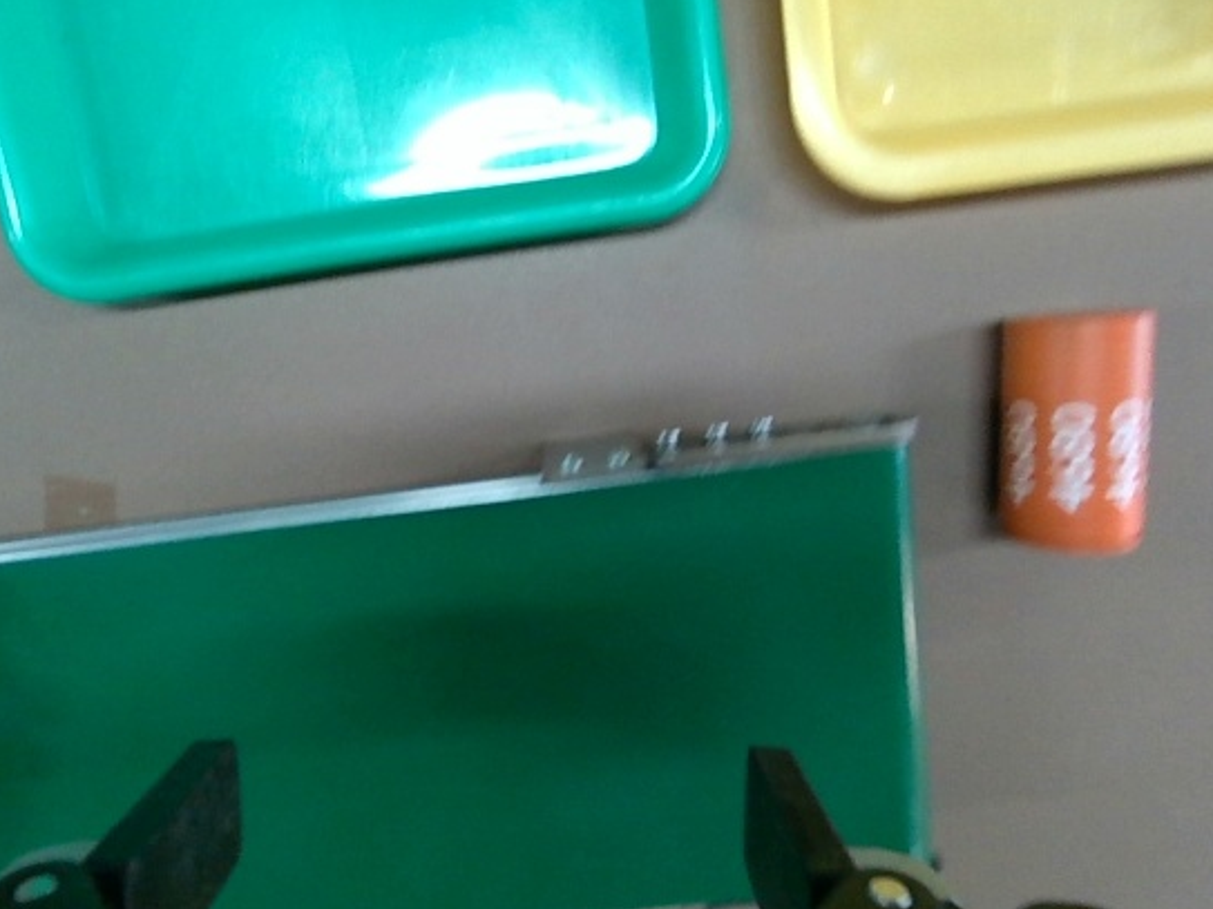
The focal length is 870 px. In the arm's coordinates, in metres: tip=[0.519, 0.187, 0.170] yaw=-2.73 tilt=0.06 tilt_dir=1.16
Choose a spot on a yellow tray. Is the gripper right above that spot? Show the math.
Yellow tray: pixel (977, 50)
Going straight down, the gripper lands at: (534, 592)
Error right in the picture ≈ 0.153 m
Error up in the picture ≈ 0.176 m
Picture right, in the arm's axes = (cos(yaw), sin(yaw)) = (cos(-2.73), sin(-2.73)) = (-0.916, -0.400)
Picture up, in the arm's axes = (-sin(yaw), cos(yaw)) = (0.400, -0.916)
Move = error right × picture right + error up × picture up = 0.153 × (-0.916, -0.400) + 0.176 × (0.400, -0.916) = (-0.070, -0.222) m
Target = tip + move = (0.519, 0.187) + (-0.070, -0.222) = (0.449, -0.035) m
Length of the move = √((-0.070)² + (-0.222)²) = 0.233 m
Lined up (within 0.02 m)? 0.233 ≥ 0.02, so no
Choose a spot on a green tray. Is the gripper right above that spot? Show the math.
Green tray: pixel (222, 99)
Going straight down, the gripper lands at: (534, 592)
Error right in the picture ≈ -0.115 m
Error up in the picture ≈ 0.165 m
Picture right, in the arm's axes = (cos(yaw), sin(yaw)) = (cos(-2.73), sin(-2.73)) = (-0.916, -0.400)
Picture up, in the arm's axes = (-sin(yaw), cos(yaw)) = (0.400, -0.916)
Move = error right × picture right + error up × picture up = -0.115 × (-0.916, -0.400) + 0.165 × (0.400, -0.916) = (0.171, -0.105) m
Target = tip + move = (0.519, 0.187) + (0.171, -0.105) = (0.690, 0.082) m
Length of the move = √(0.171² + (-0.105)²) = 0.201 m
Lined up (within 0.02 m)? 0.201 ≥ 0.02, so no
